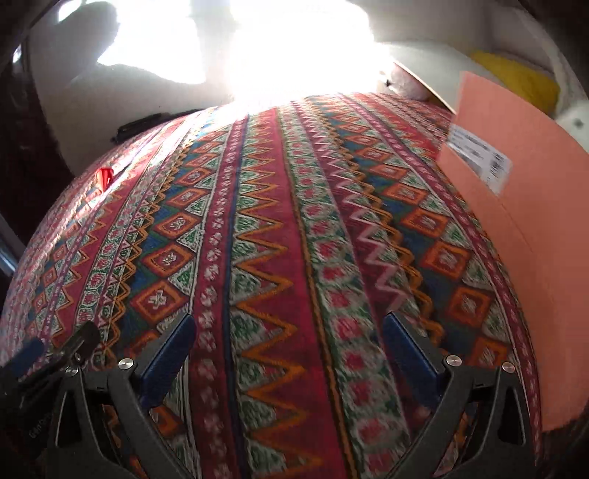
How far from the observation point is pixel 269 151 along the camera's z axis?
0.27m

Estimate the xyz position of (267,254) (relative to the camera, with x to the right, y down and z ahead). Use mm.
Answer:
(-16, 3, 159)

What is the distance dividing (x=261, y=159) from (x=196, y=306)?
0.19 m

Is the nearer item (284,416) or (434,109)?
(284,416)

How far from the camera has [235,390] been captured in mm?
99

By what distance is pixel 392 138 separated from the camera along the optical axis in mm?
276

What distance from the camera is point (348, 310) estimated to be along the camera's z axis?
0.415ft

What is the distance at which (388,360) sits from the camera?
10.4 centimetres

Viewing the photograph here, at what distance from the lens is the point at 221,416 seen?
0.09 metres

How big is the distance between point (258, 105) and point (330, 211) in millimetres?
396

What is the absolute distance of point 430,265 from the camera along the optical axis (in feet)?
0.46

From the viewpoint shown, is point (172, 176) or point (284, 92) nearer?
point (172, 176)

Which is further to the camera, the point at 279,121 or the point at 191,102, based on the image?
the point at 191,102

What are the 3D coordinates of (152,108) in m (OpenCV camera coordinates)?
(-0.417, -0.428, 0.491)

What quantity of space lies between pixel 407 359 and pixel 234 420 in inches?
3.44

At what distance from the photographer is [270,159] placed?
0.825 ft

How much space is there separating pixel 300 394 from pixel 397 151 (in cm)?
28.5

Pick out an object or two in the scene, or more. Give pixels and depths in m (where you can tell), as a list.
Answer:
- orange-pink cardboard box [515,236]
- cloth [280,236]: 0.169 m
- white board [434,74]
